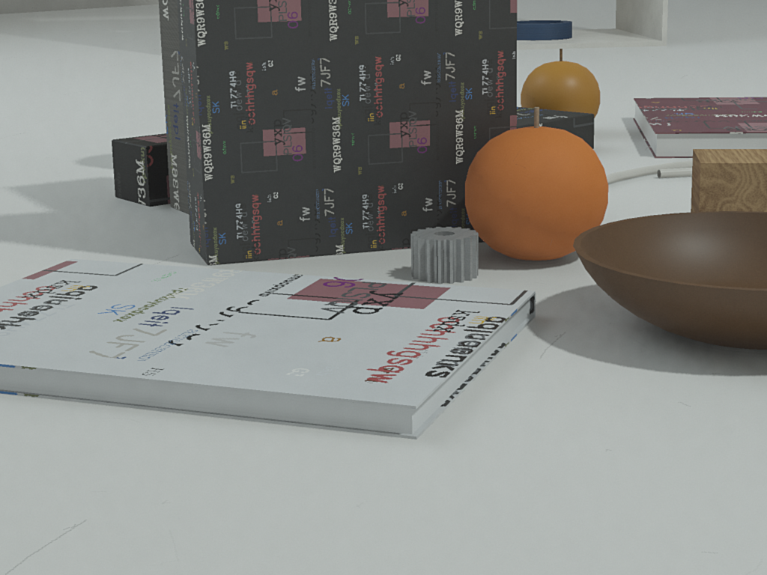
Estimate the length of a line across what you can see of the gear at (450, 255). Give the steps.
Physical size ~ 3.2 cm
Edges: (411, 255), (477, 255)
Size in the image = 477 - 411 = 66 px
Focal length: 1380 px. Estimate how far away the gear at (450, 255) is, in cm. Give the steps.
Depth = focal length * physical size / size in the image = 1380 * 3.2 / 66 = 66.9 cm
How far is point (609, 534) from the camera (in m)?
0.380
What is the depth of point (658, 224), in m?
0.631
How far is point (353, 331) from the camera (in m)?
0.539
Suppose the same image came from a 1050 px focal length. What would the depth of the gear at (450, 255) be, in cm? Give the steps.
Depth = focal length * physical size / size in the image = 1050 * 3.2 / 66 = 50.9 cm
